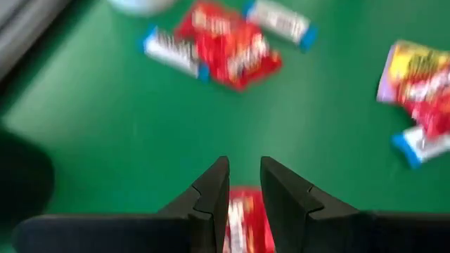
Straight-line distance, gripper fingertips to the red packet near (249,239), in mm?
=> The gap is 110 mm.
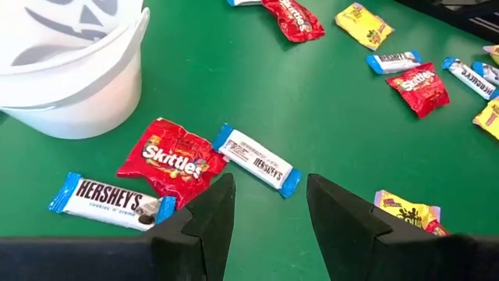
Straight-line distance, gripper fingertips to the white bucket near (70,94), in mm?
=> The gap is 138 mm.
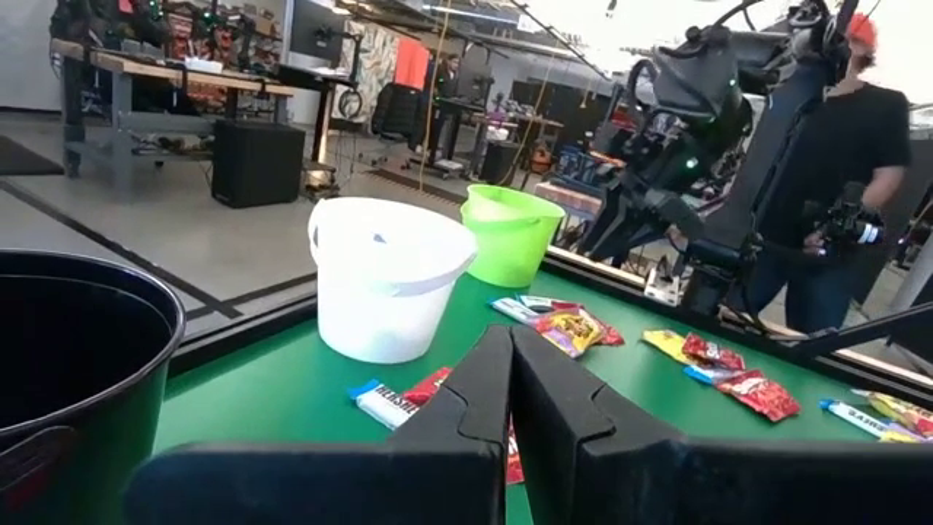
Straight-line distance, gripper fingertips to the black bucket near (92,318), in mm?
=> The gap is 249 mm.
